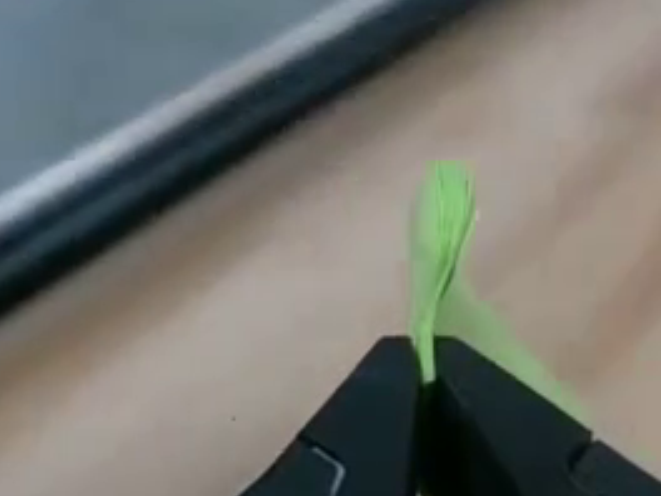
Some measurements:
Question: Say whether the spot at (486, 73) sits closer to the lens than the spot at (364, 321) does.
Answer: no

Question: Please give distance of the spot at (384, 442) from the spot at (166, 294). Use m. Answer in a sentence.
Answer: The spot at (166, 294) lies at a distance from the spot at (384, 442) of about 0.214m.

Question: Looking at this photo, what's the depth of the spot at (371, 201)? Use m. Answer in a sentence.
Answer: The camera is separated from the spot at (371, 201) by 0.307m.

Question: The spot at (166, 294) or the spot at (384, 442), which one's closer? Answer in a sentence.
Answer: Checking the spot at (384, 442) against the spot at (166, 294), the one with less depth is the spot at (384, 442).

Question: In terms of distance from the camera, does the spot at (617, 261) exceed the spot at (118, 26)?
Answer: no

